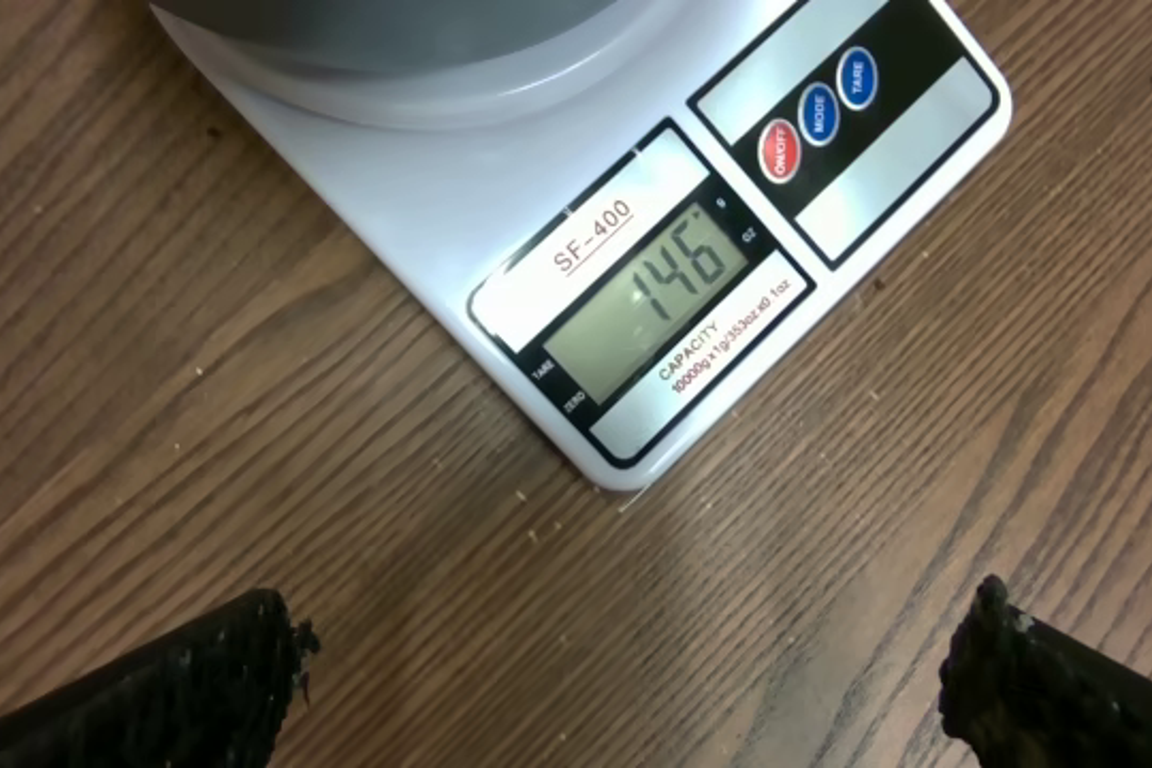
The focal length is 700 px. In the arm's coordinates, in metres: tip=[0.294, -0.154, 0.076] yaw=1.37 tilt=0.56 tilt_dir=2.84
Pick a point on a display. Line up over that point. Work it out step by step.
Display: at (688, 265)
Where the gripper would land: (612, 548)
Error right in the image ≈ 0.017 m
Error up in the image ≈ 0.070 m
Image right, in the arm's axes = (cos(yaw), sin(yaw)) = (cos(1.37), sin(1.37)) = (0.199, 0.980)
Image up, in the arm's axes = (-sin(yaw), cos(yaw)) = (-0.980, 0.199)
Move = error right × image right + error up × image up = 0.017 × (0.199, 0.980) + 0.070 × (-0.980, 0.199) = (-0.065, 0.031) m
Goal = tip + move = (0.294, -0.154) + (-0.065, 0.031) = (0.229, -0.123) m
Length of the move = √((-0.065)² + 0.031²) = 0.072 m
Already lined up (within 0.02 m)? 0.072 ≥ 0.02, so no
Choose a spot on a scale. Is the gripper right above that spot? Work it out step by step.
Scale: at (630, 190)
Where the gripper would land: (612, 548)
Error right in the image ≈ 0.003 m
Error up in the image ≈ 0.087 m
Image right, in the arm's axes = (cos(yaw), sin(yaw)) = (cos(1.37), sin(1.37)) = (0.199, 0.980)
Image up, in the arm's axes = (-sin(yaw), cos(yaw)) = (-0.980, 0.199)
Move = error right × image right + error up × image up = 0.003 × (0.199, 0.980) + 0.087 × (-0.980, 0.199) = (-0.085, 0.020) m
Goal = tip + move = (0.294, -0.154) + (-0.085, 0.020) = (0.209, -0.134) m
Length of the move = √((-0.085)² + 0.020²) = 0.087 m
Lined up (within 0.02 m)? 0.087 ≥ 0.02, so no
